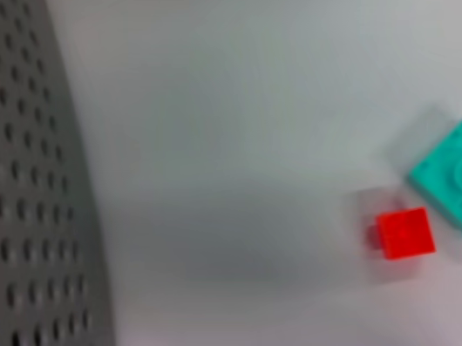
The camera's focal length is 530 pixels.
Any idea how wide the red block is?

1.7 cm

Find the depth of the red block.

18.1 cm

